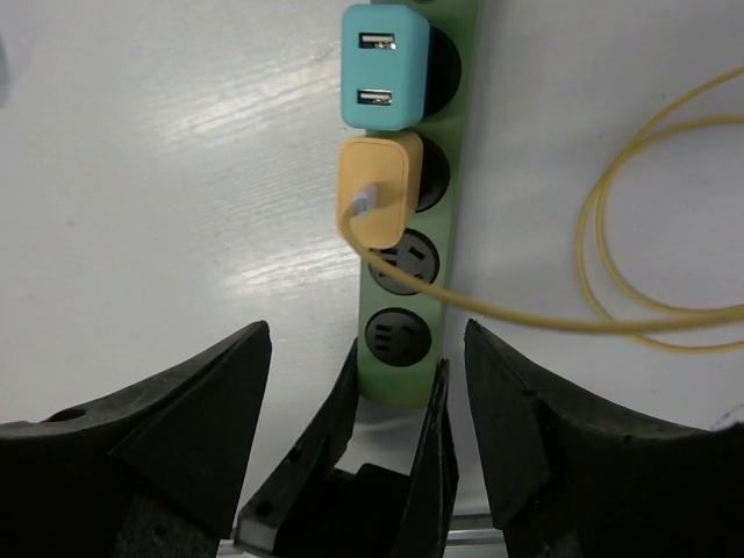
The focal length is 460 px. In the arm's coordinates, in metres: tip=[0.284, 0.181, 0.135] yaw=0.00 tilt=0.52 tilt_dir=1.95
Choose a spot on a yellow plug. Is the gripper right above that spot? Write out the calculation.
Yellow plug: at (388, 162)
Going straight down, the gripper lands at: (408, 248)
Gap right in the image ≈ -0.002 m
Gap up in the image ≈ 0.047 m
Image right, in the arm's axes = (cos(yaw), sin(yaw)) = (cos(0.00), sin(0.00)) = (1.000, 0.000)
Image up, in the arm's axes = (-sin(yaw), cos(yaw)) = (0.000, 1.000)
Move = gap right × image right + gap up × image up = -0.002 × (1.000, 0.000) + 0.047 × (0.000, 1.000) = (-0.002, 0.047) m
New position = tip + move = (0.284, 0.181) + (-0.002, 0.047) = (0.282, 0.228) m
Distance to move = √((-0.002)² + 0.047²) = 0.047 m
Lined up (within 0.02 m)? 0.047 ≥ 0.02, so no
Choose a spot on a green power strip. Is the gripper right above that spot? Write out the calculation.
Green power strip: at (396, 386)
Going straight down, the gripper lands at: (408, 248)
Gap right in the image ≈ -0.006 m
Gap up in the image ≈ -0.088 m
Image right, in the arm's axes = (cos(yaw), sin(yaw)) = (cos(0.00), sin(0.00)) = (1.000, 0.000)
Image up, in the arm's axes = (-sin(yaw), cos(yaw)) = (0.000, 1.000)
Move = gap right × image right + gap up × image up = -0.006 × (1.000, 0.000) + (-0.088) × (0.000, 1.000) = (-0.006, -0.088) m
New position = tip + move = (0.284, 0.181) + (-0.006, -0.088) = (0.278, 0.093) m
Distance to move = √((-0.006)² + (-0.088)²) = 0.088 m
Lined up (within 0.02 m)? 0.088 ≥ 0.02, so no
